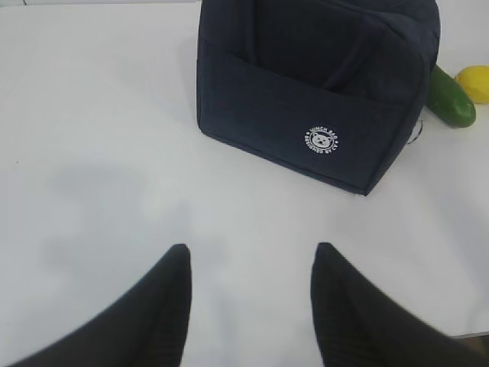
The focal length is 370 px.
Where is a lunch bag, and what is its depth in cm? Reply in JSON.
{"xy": [321, 85], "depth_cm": 34.2}
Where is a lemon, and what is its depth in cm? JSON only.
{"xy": [475, 83], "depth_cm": 51.8}
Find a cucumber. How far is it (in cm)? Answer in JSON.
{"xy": [451, 100], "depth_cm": 48.3}
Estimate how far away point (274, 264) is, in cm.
36.6
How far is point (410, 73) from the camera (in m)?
0.303
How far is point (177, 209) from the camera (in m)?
0.397
